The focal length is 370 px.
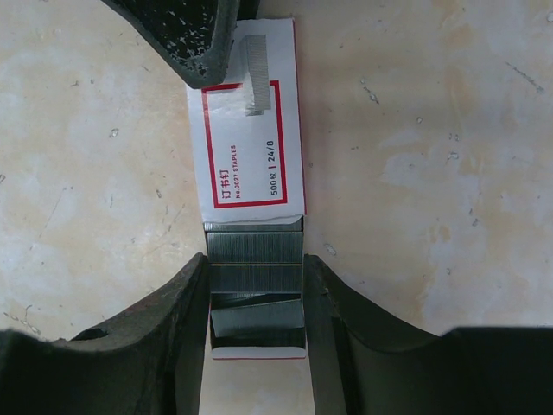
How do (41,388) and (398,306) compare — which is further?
(398,306)

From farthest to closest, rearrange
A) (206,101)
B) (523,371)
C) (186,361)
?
(206,101)
(186,361)
(523,371)

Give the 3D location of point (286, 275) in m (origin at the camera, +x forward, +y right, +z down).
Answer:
(0.143, 0.004, 0.026)

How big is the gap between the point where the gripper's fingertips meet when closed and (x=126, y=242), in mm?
56

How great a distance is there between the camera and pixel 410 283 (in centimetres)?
15.3

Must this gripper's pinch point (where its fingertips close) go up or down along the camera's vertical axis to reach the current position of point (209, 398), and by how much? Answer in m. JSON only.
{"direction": "down", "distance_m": 0.064}

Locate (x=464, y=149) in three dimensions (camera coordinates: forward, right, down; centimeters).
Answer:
(14.2, 7.1, -2.2)

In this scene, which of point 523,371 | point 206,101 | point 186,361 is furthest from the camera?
point 206,101

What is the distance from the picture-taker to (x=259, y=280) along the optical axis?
0.143 meters

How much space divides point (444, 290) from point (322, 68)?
10.1 centimetres

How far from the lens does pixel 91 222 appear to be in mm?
150

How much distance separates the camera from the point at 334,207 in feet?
0.483

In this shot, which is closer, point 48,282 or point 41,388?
point 41,388

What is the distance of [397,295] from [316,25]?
0.358 feet

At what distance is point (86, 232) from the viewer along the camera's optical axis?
0.151 m

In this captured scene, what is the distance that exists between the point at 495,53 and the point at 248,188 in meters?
0.102

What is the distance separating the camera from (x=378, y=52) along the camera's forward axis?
136 millimetres

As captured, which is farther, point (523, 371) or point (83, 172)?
point (83, 172)

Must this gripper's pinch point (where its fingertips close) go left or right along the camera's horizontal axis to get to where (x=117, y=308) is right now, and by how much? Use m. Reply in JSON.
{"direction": "left", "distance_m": 0.062}

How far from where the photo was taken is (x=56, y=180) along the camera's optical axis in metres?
0.147

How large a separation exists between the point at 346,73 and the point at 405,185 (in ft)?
0.158

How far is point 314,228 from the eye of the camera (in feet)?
0.489

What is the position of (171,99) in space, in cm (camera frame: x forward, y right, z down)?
(14.0, -3.9, -4.0)

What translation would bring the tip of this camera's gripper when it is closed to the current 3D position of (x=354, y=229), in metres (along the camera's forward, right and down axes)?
(0.000, 0.037, -0.013)

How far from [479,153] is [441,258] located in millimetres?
43

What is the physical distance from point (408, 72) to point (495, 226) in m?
0.069

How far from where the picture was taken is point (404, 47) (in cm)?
13.5
